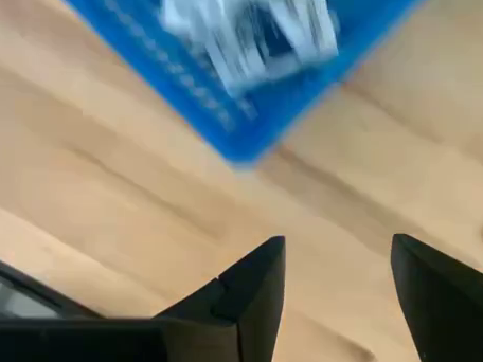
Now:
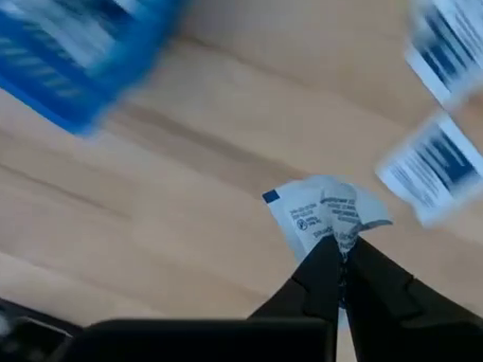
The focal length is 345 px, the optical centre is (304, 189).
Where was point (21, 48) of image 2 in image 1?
[183, 69]
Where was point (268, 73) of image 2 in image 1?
[403, 124]
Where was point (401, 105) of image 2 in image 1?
out of view
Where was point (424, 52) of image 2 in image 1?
out of view
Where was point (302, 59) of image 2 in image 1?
[441, 117]
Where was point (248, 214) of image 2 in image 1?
[344, 254]
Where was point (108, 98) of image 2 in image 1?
[278, 139]
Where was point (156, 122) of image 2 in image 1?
[273, 151]
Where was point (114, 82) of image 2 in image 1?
[291, 124]
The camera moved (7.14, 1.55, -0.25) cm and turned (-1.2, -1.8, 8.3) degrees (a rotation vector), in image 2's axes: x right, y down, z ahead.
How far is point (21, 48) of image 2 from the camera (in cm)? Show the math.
In image 1: (183, 69)
Lens distortion: small
With the camera's turn undone = (183, 69) rotated by (1.2, 1.8, -8.3) degrees = (178, 80)
Disparity in x = 178 − 21 = 157 px
Pixels from centre = 178 − 304 = -126 px
Depth = (focal length × move right − pixels from centre × move ahead) ÷ disparity = (345 × 7.14 − (-126) × (-0.25)) ÷ 157 = (2463.3 − 31.5) ÷ 157 = 2431.8 ÷ 157 = 15.5 cm
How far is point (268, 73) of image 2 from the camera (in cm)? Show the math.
In image 1: (403, 124)
Lens distortion: small
With the camera's turn undone = (403, 124) rotated by (1.2, 1.8, -8.3) degrees = (404, 101)
Disparity in x = 404 − 268 = 136 px
Pixels from centre = 404 − 304 = 100 px
Depth = (focal length × move right − pixels from centre × move ahead) ÷ disparity = (345 × 7.14 − 100 × (-0.25)) ÷ 136 = (2463.3 − (-25)) ÷ 136 = 2488.3 ÷ 136 = 18.3 cm
